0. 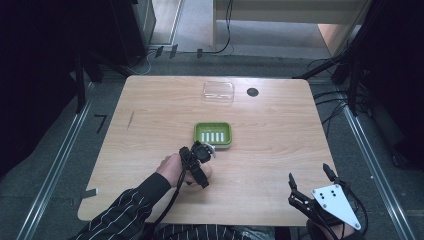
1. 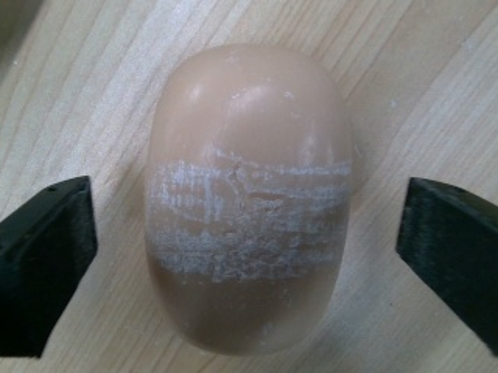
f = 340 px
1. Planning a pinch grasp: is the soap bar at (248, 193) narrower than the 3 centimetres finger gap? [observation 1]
No
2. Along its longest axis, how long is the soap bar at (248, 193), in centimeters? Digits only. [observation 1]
7.7
